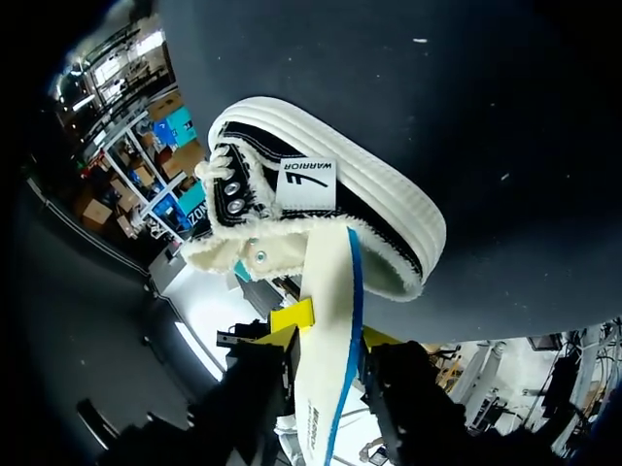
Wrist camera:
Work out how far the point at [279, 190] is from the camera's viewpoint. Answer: about 115 mm
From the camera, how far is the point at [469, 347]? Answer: about 1632 mm
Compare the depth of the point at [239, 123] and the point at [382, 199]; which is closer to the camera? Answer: the point at [382, 199]
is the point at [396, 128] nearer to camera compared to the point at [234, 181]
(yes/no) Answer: yes
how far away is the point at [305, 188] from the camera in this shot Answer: about 114 mm
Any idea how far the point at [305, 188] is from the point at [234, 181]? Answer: about 54 mm
